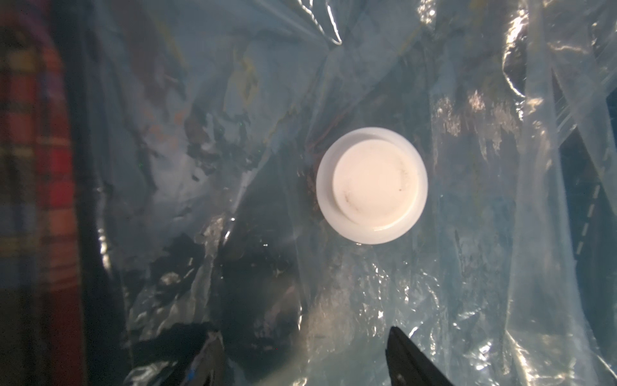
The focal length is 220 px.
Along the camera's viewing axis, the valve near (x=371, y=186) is 85 millimetres out.
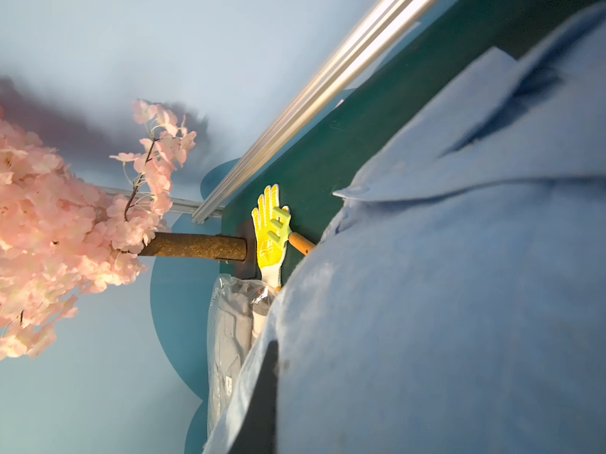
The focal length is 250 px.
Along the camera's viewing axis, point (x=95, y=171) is 589 millimetres out.
